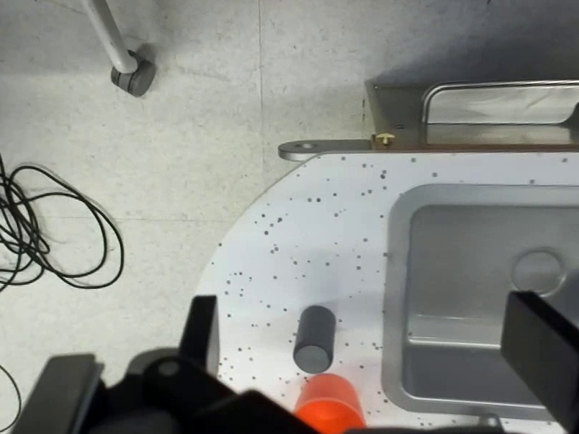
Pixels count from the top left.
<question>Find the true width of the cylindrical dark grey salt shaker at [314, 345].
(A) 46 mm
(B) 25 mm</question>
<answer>(B)</answer>
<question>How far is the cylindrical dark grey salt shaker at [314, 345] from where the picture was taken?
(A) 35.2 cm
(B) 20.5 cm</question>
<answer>(A)</answer>
